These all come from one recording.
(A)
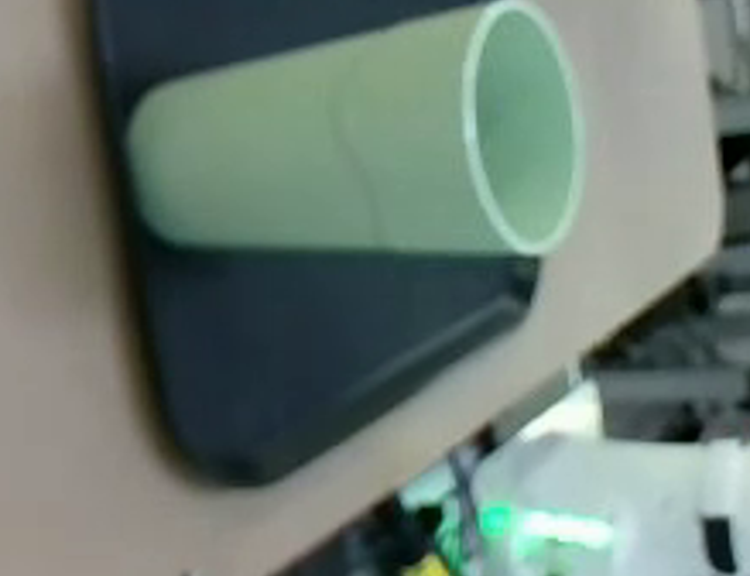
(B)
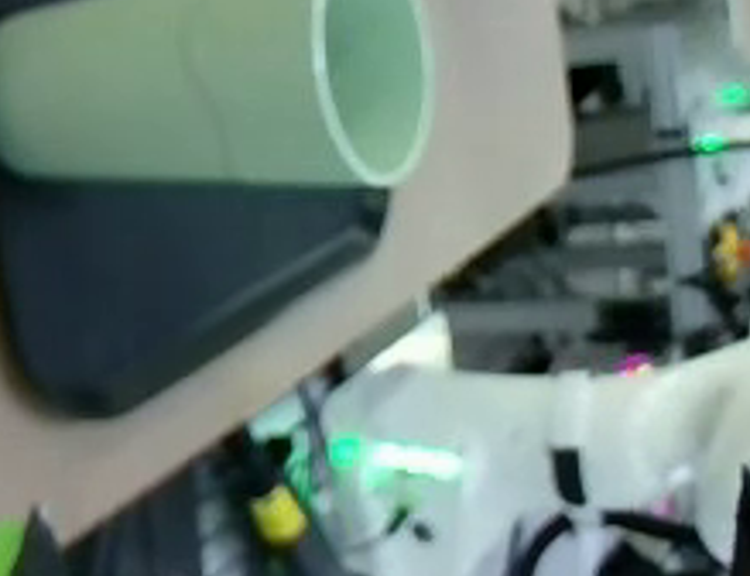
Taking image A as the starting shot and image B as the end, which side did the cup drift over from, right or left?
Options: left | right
right
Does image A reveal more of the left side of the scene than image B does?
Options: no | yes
yes
